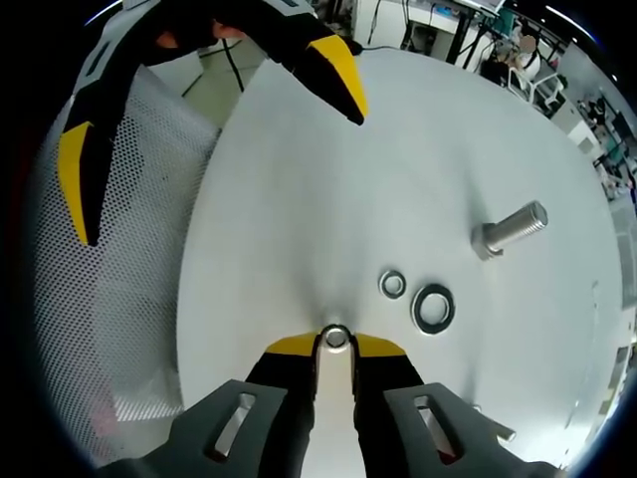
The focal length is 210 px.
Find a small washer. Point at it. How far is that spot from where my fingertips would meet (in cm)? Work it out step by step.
Where the fingertips would meet: at (333, 339), depth ≈ 12.5 cm
Small washer: at (392, 284), depth ≈ 13.3 cm
Ahead = object depth − fingertip depth = 13.3 − 12.5 = 0.8 cm
Right of the fingertips ≈ 3.9 cm
Down from the fingertips ≈ -3.4 cm
Total distance = √(ahead² + right² + down²) = √(0.8² + 3.9² + (-3.4)²) = 5.2 cm
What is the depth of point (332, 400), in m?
0.110
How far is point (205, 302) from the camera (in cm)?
13.0
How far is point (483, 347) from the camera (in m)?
0.116
